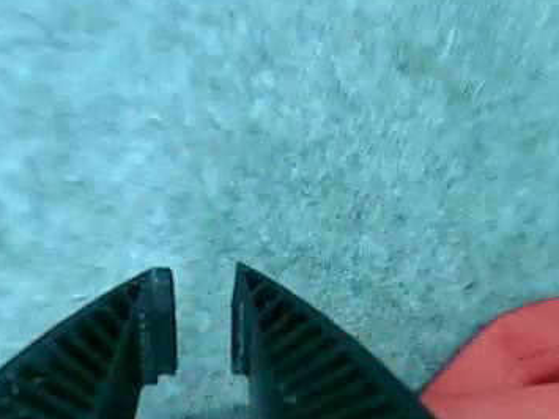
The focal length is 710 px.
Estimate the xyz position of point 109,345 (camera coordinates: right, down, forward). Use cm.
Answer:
(-2.6, 2.0, 10.7)

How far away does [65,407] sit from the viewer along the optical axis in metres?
0.091

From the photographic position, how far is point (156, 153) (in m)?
0.146

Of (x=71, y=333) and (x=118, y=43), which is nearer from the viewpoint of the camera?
(x=71, y=333)

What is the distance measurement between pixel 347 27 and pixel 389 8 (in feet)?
0.034

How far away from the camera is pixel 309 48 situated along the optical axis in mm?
152

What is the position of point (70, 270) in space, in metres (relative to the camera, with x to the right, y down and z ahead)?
(-0.043, 0.013, 0.144)

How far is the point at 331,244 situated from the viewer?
160 mm

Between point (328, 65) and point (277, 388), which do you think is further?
point (328, 65)

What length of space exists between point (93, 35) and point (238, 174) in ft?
0.135

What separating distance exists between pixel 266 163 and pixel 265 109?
1.1 cm

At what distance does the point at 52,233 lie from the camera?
0.143 meters

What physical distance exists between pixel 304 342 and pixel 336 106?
62mm

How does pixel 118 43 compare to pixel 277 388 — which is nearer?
pixel 277 388

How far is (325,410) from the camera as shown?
0.095m

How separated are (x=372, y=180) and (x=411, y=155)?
11 millimetres

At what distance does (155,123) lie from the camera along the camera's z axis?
14.5cm

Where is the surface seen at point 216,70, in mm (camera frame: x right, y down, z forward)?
(-13, -29, 147)

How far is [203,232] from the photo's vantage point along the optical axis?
0.494 feet

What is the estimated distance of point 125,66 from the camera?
0.142 meters
